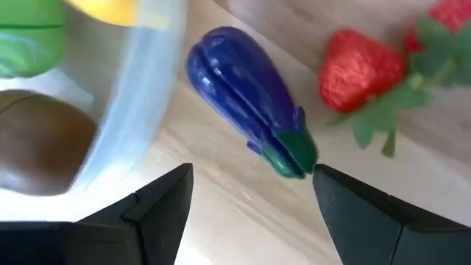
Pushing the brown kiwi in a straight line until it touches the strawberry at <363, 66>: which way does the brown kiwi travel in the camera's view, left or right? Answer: right
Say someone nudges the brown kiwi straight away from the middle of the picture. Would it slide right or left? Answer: left
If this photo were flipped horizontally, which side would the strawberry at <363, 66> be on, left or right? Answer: left
